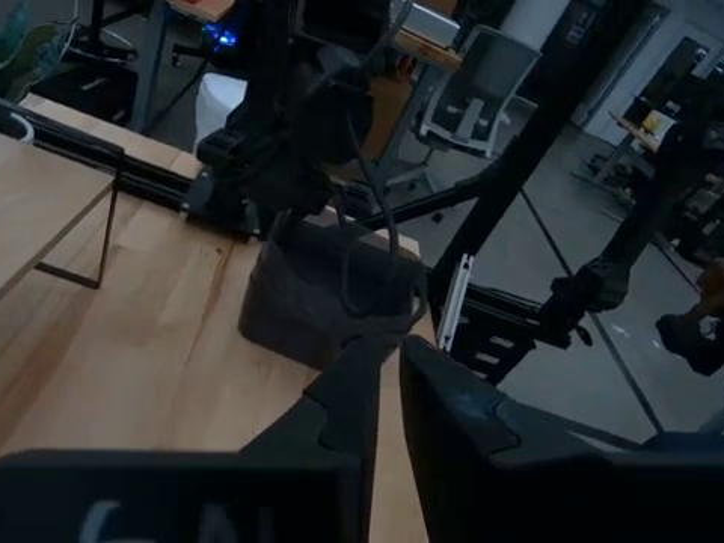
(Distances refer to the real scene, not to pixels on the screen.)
Measure pixel (628, 159) to pixel (335, 159), straight line. Tell me briefly.
About 6.11 meters, straight-line.
Looking at this photo, would you say pixel (617, 86) is nearer to the camera than pixel (0, 44)? True or false?
false
Which one's nearer, pixel (693, 70) or pixel (481, 56)? Answer in a sentence.
Pixel (481, 56) is nearer.
Under 4 meters from the camera, pixel (383, 138)? True or false?
true
Pixel (383, 138) and pixel (617, 86): distance? Tell me briefly.
About 4.25 meters, straight-line.
Let me check the distance from pixel (0, 44) to pixel (693, 70). Answer in a sentence.
They're about 6.46 meters apart.
What's nearer the camera in this picture, pixel (628, 159) or pixel (335, 159)? Answer in a sentence.
Pixel (335, 159) is in front.
